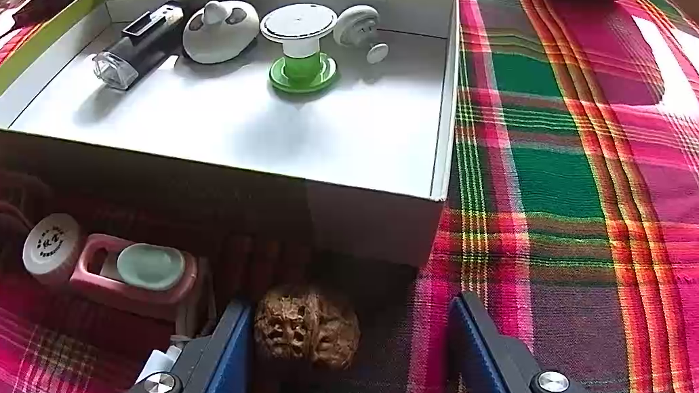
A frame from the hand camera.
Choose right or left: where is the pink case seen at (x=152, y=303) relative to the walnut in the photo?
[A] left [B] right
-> A
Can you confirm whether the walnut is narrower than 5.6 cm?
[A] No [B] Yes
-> B
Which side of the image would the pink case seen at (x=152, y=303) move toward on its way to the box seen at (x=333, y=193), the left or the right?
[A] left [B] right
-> B
